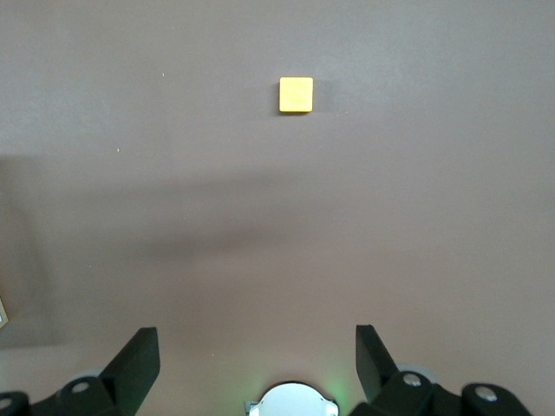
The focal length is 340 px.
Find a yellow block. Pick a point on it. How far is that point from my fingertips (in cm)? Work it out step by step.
Where the fingertips would meet: at (257, 331), depth ≈ 16.4 cm
Yellow block: at (296, 88), depth ≈ 51.0 cm
Forward = object depth - fingertip depth = 51.0 - 16.4 = 34.6 cm
Right of the fingertips ≈ 3.6 cm
Down from the fingertips ≈ -24.3 cm
Straight-line distance = √(forward² + right² + down²) = √(34.6² + 3.6² + (-24.3)²) = 42.4 cm
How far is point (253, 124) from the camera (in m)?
0.570
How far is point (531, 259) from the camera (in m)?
0.612
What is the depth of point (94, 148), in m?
0.591
